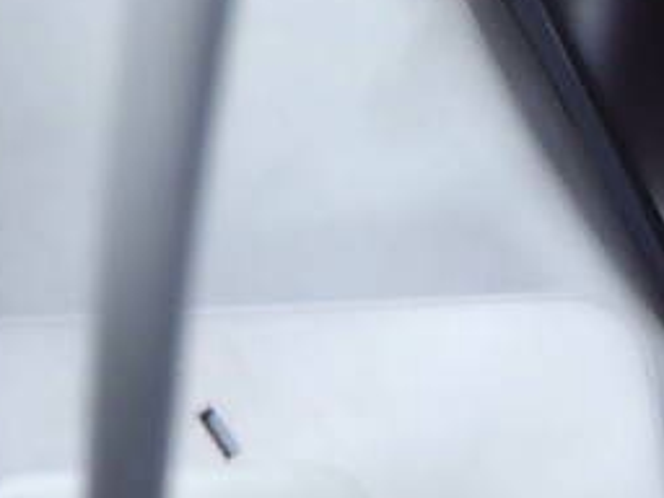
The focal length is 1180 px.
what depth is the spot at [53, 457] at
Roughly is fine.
It's about 16 centimetres away.

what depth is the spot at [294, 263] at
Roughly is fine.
It's about 20 centimetres away.

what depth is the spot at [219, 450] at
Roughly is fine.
It's about 16 centimetres away.

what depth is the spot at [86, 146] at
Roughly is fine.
It's about 21 centimetres away.

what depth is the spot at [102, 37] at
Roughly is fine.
It's about 21 centimetres away.

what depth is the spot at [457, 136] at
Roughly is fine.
It's about 22 centimetres away.

